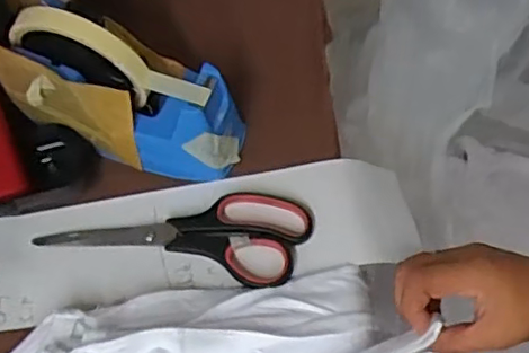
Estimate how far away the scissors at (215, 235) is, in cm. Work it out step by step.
Edge pixels: (34, 238), (280, 284)
Physical span across the view: about 17.2 cm
Span in pixels = sqrt((280 - 34)^2 + (284 - 238)^2) = 250 px
Focal length: about 670 px
Distance from the camera = focal length * physical span / span in pixels = 670 * 17.2 / 250 = 46.1 cm
